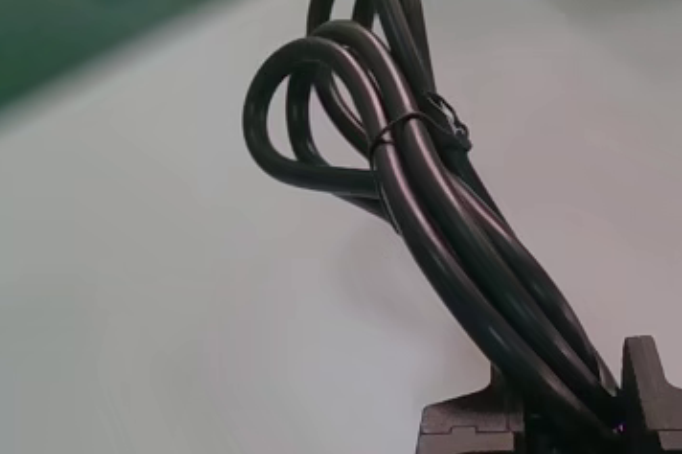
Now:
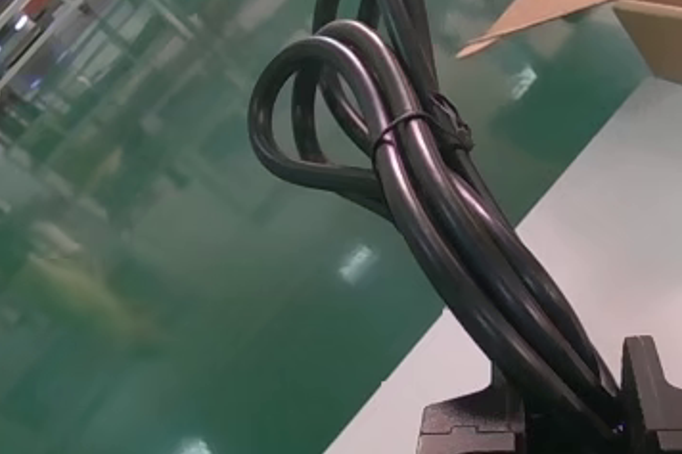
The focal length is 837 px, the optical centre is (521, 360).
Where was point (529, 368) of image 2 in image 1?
on the gripper
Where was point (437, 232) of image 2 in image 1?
on the gripper
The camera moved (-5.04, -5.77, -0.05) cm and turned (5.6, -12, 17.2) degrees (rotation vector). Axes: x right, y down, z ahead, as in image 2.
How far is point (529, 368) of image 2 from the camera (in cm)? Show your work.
Match in image 1: it moves with the camera, so can't triangulate
Depth by eye ≈ 14.2 cm
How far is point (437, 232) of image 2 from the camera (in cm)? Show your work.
Match in image 1: it moves with the camera, so can't triangulate
Depth by eye ≈ 14.2 cm
